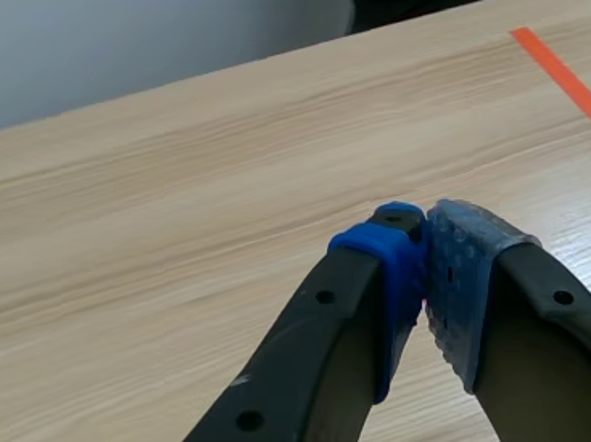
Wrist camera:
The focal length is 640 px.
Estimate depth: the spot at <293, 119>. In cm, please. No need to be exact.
~54 cm

